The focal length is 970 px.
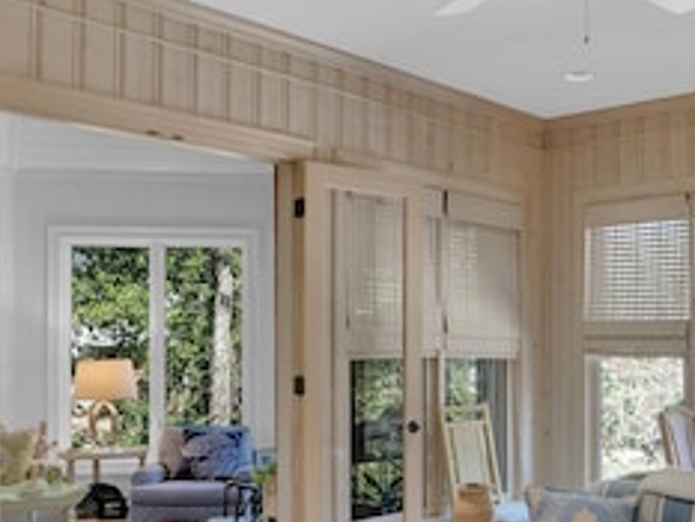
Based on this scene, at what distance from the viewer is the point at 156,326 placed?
8283mm

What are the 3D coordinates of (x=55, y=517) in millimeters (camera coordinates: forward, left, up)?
(6506, 1874, -1686)

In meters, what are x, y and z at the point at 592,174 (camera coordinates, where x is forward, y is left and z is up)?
(6.44, -1.65, 0.57)

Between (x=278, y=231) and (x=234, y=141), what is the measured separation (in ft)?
1.94

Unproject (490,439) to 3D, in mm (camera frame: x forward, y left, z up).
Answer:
(5701, -864, -1076)

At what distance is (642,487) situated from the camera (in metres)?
3.60

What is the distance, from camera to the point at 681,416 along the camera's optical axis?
17.1ft

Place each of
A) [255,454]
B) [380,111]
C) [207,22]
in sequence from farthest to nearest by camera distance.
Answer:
[255,454], [380,111], [207,22]

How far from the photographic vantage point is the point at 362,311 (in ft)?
17.4

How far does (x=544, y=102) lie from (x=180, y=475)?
375 centimetres

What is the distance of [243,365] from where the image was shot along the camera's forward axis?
8235 millimetres

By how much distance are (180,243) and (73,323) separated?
3.53ft

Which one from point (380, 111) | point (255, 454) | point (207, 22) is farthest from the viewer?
point (255, 454)

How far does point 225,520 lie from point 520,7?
382 cm

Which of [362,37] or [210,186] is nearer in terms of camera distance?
[362,37]

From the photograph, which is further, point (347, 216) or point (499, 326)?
point (499, 326)

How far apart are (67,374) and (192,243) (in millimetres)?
1438

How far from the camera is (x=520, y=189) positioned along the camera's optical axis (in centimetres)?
647

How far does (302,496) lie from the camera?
16.2 feet

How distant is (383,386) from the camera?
5384 millimetres

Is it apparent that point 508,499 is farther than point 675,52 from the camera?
Yes

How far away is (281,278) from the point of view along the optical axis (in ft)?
17.1

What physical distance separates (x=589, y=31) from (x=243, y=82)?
1697 millimetres
